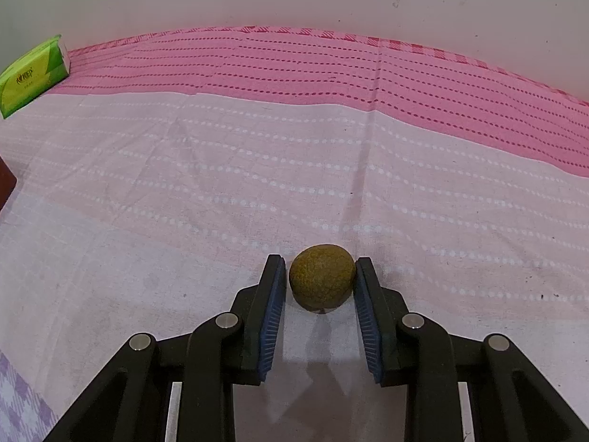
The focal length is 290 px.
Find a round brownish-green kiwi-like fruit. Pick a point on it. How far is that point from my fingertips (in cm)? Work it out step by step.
Where the fingertips would meet: pixel (320, 271), depth ≈ 12.9 cm
Round brownish-green kiwi-like fruit: pixel (321, 274), depth ≈ 10.5 cm
Ahead = object depth − fingertip depth = 10.5 − 12.9 = -2.4 cm
Right of the fingertips ≈ 0.0 cm
Down from the fingertips ≈ -0.5 cm
Straight-line distance = √(ahead² + right² + down²) = √((-2.4)² + 0.0² + (-0.5)²) = 2.5 cm
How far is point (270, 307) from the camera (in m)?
0.086
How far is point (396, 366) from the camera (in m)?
0.063
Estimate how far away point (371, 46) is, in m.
0.278
